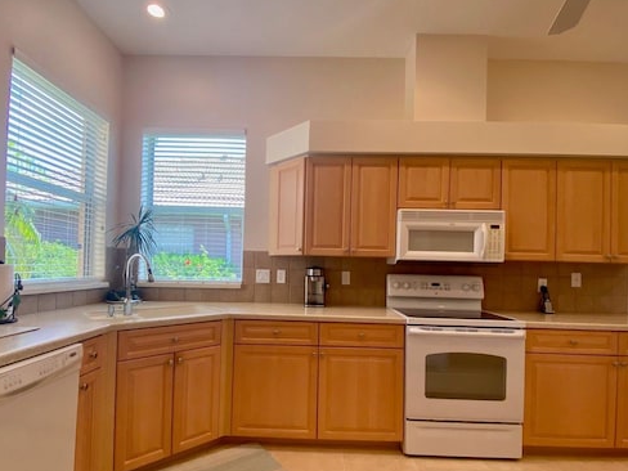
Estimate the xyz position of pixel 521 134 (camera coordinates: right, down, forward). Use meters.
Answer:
(1.51, -0.72, 2.72)

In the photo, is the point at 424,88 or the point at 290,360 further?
the point at 424,88

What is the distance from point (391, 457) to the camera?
2.28 m

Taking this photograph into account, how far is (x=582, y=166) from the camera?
2.76 metres

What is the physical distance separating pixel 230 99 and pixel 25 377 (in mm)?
2645

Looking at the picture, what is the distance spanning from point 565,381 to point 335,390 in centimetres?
153

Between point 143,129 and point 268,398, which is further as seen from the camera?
point 143,129

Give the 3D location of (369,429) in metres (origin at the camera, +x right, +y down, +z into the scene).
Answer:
(0.37, 1.31, 2.32)

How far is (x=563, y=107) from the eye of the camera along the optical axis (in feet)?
10.7

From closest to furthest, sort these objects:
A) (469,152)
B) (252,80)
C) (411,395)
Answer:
(411,395) → (469,152) → (252,80)

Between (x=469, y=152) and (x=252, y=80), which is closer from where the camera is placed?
(x=469, y=152)

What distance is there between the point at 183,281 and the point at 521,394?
2676 millimetres

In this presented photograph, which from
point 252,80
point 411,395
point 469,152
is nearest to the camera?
point 411,395

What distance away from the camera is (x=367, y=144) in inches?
108

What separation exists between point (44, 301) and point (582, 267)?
13.2 feet

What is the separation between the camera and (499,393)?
7.63 ft

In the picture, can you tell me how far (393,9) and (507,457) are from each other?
10.3 feet

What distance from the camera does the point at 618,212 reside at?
8.99ft

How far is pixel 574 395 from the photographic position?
92.4 inches

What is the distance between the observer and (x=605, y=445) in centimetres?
231

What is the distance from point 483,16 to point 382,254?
1.84 m

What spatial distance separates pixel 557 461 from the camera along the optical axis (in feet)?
7.58

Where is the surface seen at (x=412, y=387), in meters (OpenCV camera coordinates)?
(0.65, 1.02, 2.31)
